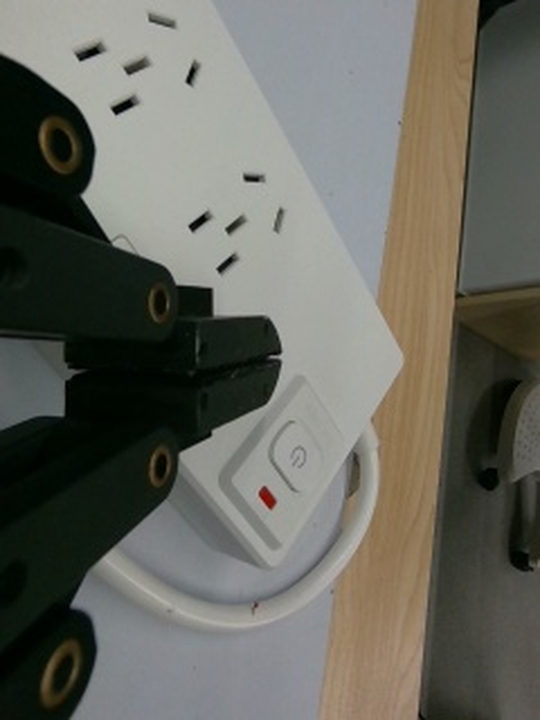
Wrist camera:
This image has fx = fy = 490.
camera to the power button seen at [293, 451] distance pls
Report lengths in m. 0.135 metres.
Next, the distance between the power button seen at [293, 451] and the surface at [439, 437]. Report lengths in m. 0.166 metres.
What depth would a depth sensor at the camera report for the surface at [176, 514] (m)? 0.141 metres.
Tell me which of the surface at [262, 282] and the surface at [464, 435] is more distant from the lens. The surface at [464, 435].
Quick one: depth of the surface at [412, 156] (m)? 0.268 metres.
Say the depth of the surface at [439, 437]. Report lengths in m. 0.275 metres.
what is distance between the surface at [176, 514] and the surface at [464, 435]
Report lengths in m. 1.488 metres.
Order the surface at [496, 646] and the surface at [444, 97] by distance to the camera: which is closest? The surface at [444, 97].
